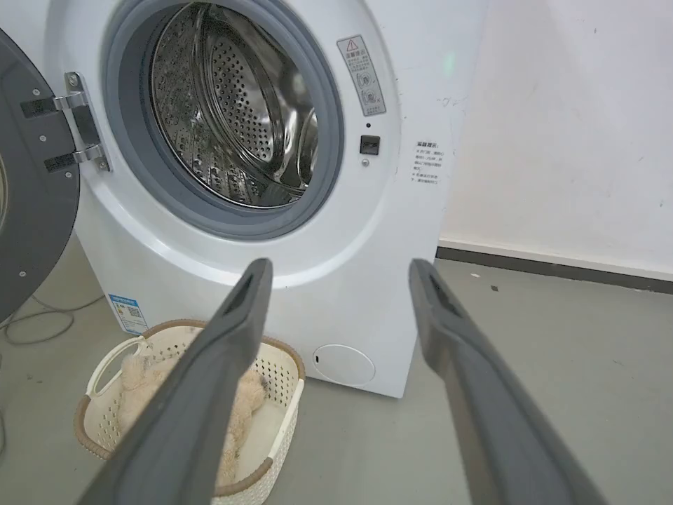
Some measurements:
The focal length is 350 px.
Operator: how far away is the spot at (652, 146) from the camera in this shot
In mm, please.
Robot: 742 mm
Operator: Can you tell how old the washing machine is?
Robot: No, I can't tell from the photo.
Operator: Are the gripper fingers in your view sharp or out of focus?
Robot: Out of focus.
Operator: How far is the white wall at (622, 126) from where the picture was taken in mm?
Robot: 736 mm
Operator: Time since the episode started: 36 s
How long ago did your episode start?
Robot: 36 seconds ago.
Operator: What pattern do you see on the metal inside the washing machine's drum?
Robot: The metal is dotted with many small round holes.
